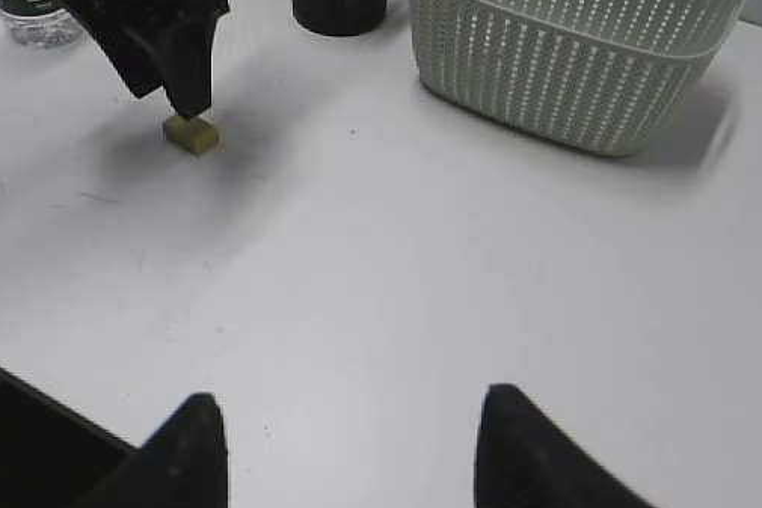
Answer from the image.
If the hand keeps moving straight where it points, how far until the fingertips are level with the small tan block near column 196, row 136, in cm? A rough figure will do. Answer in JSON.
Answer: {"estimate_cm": 39}
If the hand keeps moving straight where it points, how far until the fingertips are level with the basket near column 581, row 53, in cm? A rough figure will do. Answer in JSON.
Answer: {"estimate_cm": 35}
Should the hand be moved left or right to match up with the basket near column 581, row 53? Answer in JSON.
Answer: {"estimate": "right"}
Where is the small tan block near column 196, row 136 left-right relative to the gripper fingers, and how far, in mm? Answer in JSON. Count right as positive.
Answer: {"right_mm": -96}
